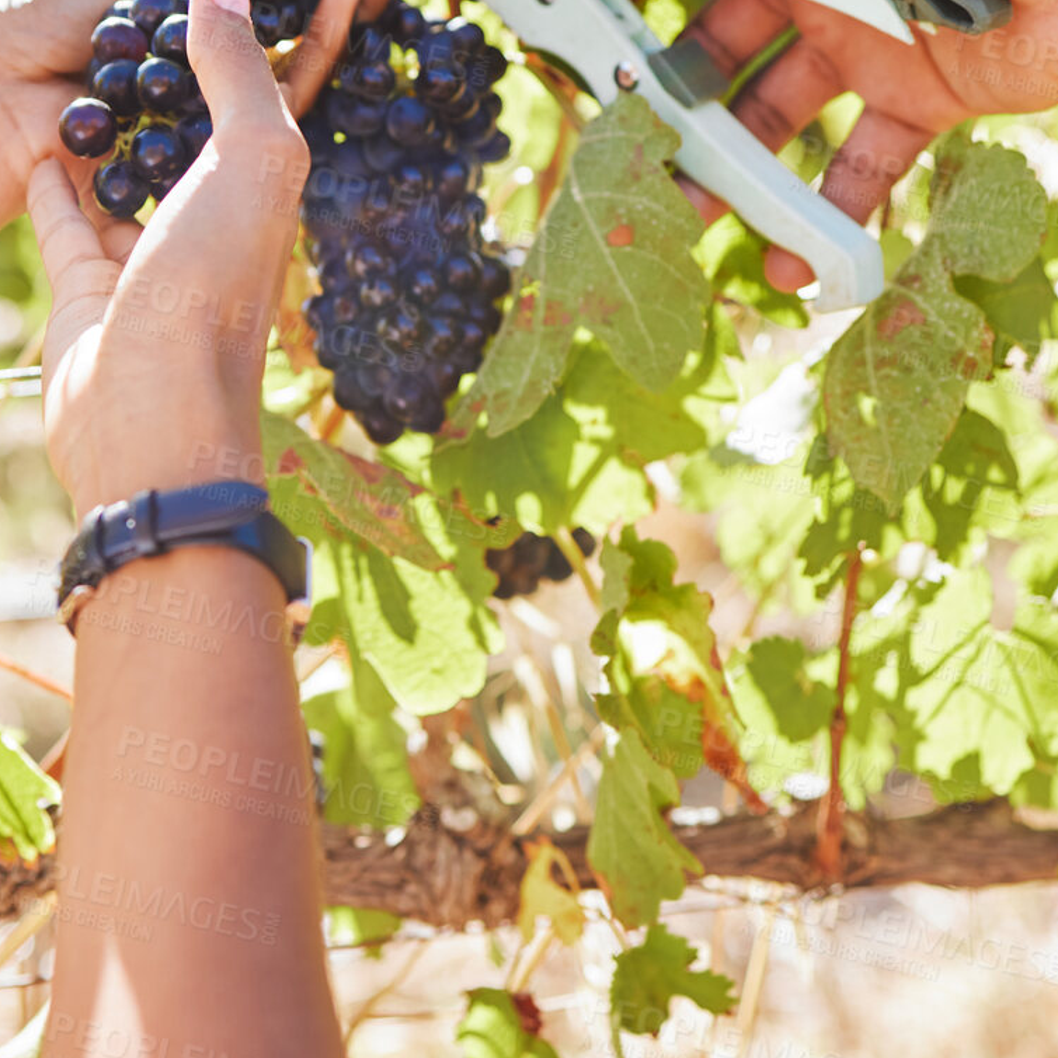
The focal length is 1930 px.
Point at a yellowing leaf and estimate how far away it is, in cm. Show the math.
Location: (601, 272)
Edges: (501, 434), (670, 129)
Apparent size = √((670 − 501)² + (434 − 129)²) = 349 px
Real size ≈ 10.8 cm
Distance from the camera = focal length × real size / apparent size = 1930 × 10.8 / 349 = 59.7 cm
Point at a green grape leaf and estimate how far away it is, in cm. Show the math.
Location: (932, 322)
Edges: (858, 483), (1010, 152)
Apparent size = √((1010 − 858)² + (483 − 152)²) = 364 px
Real size ≈ 11.9 cm
Distance from the camera = focal length × real size / apparent size = 1930 × 11.9 / 364 = 63.1 cm
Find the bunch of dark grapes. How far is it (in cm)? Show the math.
Location: (406, 216)
Edges: (390, 437), (411, 6)
Apparent size = √((411 − 390)² + (437 − 6)²) = 432 px
Real size ≈ 14.3 cm
Distance from the camera = focal length × real size / apparent size = 1930 × 14.3 / 432 = 63.9 cm
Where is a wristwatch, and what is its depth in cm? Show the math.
Location: (181, 531)
Edges: (63, 554), (309, 543)
Apparent size = √((309 − 63)² + (554 − 543)²) = 246 px
Real size ≈ 6.2 cm
Distance from the camera = focal length × real size / apparent size = 1930 × 6.2 / 246 = 48.6 cm
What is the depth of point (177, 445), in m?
0.498
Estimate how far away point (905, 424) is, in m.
0.625
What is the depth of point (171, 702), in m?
0.462
